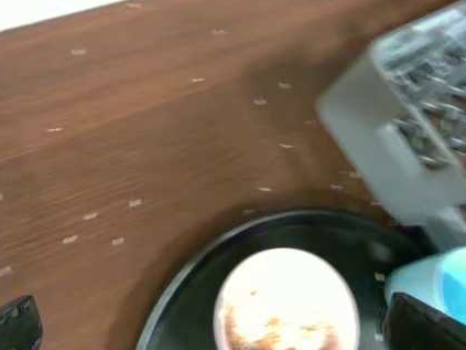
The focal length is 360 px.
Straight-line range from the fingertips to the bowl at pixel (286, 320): 10 inches.
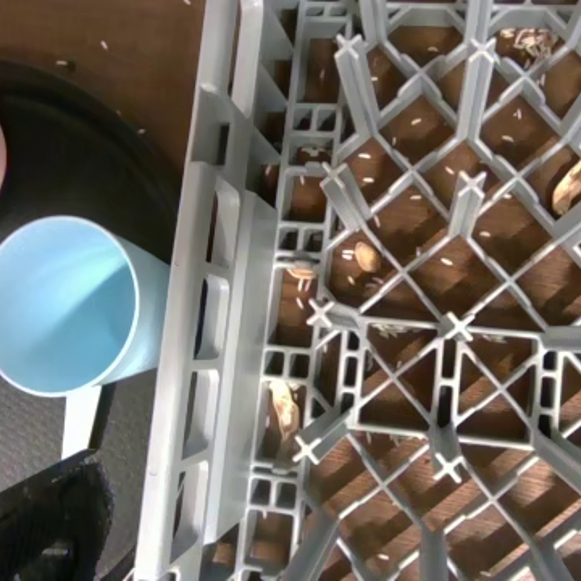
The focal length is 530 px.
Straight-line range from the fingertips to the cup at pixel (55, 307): 9 inches.
